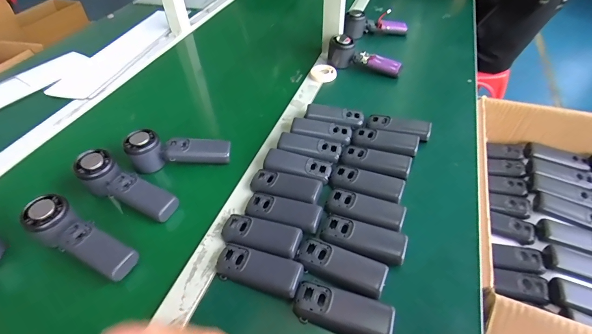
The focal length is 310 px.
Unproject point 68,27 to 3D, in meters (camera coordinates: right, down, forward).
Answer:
(-1.229, -0.747, 1.629)

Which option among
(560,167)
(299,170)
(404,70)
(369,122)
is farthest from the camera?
(404,70)

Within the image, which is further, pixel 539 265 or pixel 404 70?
pixel 404 70

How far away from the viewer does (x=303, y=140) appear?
527mm

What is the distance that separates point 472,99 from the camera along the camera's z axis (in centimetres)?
64.6

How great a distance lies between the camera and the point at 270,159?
497 mm

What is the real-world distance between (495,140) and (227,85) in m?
0.650

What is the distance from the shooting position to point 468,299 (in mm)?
370

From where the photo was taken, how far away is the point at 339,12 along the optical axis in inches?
26.73

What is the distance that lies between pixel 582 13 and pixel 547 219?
1.423 meters

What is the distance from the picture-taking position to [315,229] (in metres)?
0.413

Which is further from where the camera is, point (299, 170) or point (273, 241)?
point (299, 170)

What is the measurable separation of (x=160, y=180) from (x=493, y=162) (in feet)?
2.103

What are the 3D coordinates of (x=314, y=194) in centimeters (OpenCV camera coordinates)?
(2.6, 3.9, 44.6)

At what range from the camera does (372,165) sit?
484 mm

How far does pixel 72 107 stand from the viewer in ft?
2.079

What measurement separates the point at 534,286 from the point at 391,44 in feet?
2.014

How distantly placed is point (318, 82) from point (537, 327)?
515mm

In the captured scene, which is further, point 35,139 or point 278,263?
point 35,139

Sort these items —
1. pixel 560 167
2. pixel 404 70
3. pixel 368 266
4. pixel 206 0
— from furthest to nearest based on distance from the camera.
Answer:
pixel 206 0 > pixel 404 70 > pixel 560 167 > pixel 368 266

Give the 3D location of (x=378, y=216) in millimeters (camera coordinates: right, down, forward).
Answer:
(109, 65, 425)

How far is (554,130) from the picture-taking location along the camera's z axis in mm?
629

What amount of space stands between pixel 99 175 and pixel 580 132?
2.762 feet
